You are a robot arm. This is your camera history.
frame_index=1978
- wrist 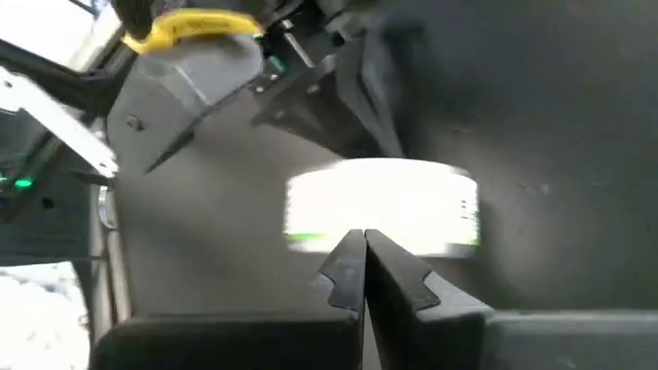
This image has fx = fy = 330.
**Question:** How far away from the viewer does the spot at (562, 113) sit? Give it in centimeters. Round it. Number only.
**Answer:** 16

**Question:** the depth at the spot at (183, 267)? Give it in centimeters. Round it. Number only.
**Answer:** 29

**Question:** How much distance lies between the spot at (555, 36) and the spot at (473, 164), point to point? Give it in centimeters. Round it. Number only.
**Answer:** 8

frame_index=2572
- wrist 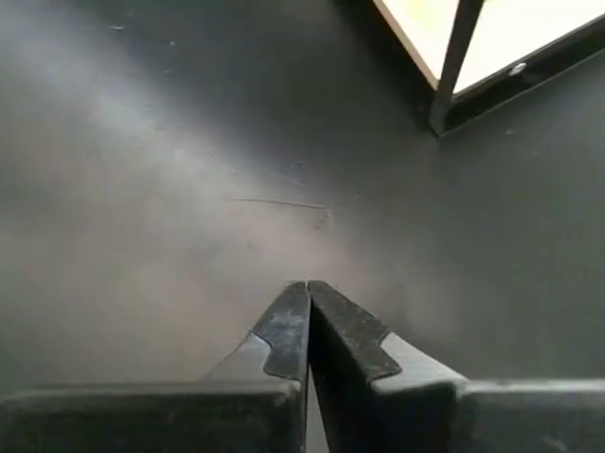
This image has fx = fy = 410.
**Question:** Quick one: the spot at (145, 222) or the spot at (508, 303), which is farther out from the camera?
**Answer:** spot at (145, 222)

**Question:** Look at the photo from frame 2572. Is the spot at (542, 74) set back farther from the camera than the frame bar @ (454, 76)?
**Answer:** Yes

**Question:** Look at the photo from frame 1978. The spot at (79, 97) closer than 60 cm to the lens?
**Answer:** Yes

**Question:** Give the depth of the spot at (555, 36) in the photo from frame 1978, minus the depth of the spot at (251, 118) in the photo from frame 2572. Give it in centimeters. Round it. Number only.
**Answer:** -10

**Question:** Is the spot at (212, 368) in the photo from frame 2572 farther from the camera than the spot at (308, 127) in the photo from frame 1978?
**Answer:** Yes

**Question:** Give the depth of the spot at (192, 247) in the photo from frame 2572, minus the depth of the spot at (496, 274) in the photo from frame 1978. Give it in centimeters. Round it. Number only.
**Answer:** 10

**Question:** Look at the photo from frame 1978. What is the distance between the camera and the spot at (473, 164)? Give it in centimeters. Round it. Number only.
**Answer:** 18

